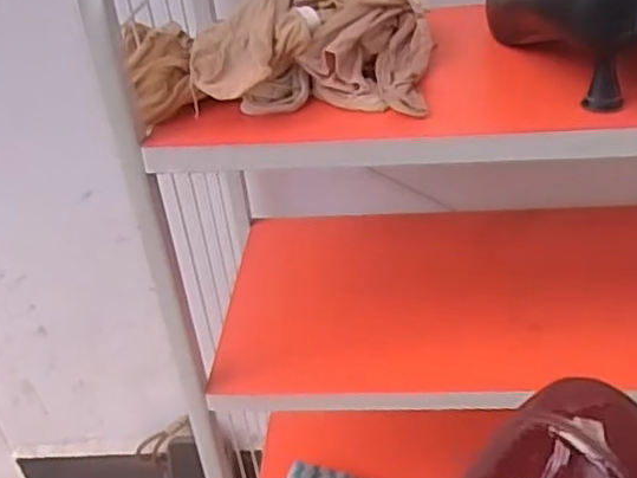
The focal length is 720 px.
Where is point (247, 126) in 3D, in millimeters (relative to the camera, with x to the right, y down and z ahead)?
(-42, -67, 430)

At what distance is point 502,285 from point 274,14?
312 millimetres

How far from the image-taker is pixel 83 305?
0.84 metres

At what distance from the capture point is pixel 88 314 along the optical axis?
843mm

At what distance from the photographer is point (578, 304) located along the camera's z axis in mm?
596

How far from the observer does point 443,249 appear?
647 millimetres

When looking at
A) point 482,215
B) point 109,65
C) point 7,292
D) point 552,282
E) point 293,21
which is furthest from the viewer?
point 7,292

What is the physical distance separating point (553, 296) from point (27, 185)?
0.54m

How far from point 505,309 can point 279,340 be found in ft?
0.62

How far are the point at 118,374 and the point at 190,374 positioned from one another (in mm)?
433

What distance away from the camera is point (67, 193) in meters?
0.79

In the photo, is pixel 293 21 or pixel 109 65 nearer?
pixel 109 65

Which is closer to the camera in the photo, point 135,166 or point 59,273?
point 135,166

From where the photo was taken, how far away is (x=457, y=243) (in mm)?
652

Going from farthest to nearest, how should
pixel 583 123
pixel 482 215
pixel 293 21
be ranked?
pixel 482 215, pixel 583 123, pixel 293 21

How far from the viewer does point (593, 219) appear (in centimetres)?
64.7

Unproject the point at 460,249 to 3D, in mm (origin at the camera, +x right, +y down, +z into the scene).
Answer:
(126, 9, 646)

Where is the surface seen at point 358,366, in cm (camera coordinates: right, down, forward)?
(3.1, 10.0, 56.8)

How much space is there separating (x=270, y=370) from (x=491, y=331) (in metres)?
0.18

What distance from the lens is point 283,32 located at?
41.8 cm

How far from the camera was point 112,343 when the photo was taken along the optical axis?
87.5cm

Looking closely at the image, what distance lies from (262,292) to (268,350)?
5.5cm

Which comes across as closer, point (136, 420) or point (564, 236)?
point (564, 236)
